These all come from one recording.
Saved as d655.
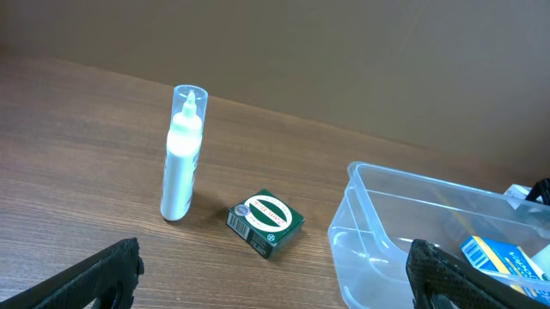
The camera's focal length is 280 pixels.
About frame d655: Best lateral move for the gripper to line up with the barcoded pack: right.
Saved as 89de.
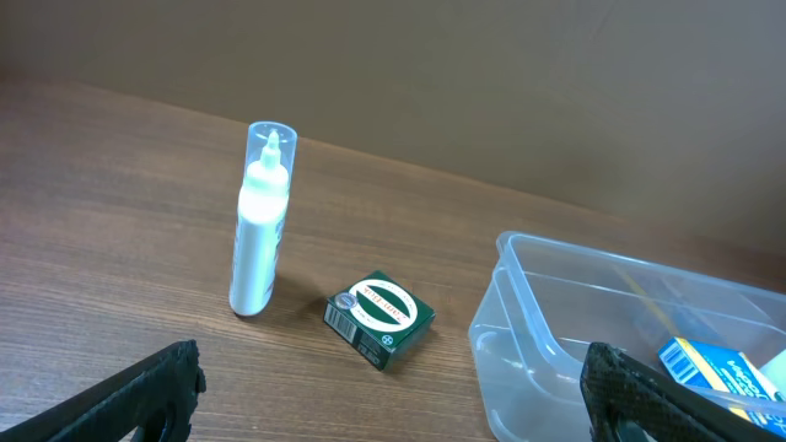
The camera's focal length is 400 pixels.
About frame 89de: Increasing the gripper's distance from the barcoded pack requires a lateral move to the left.
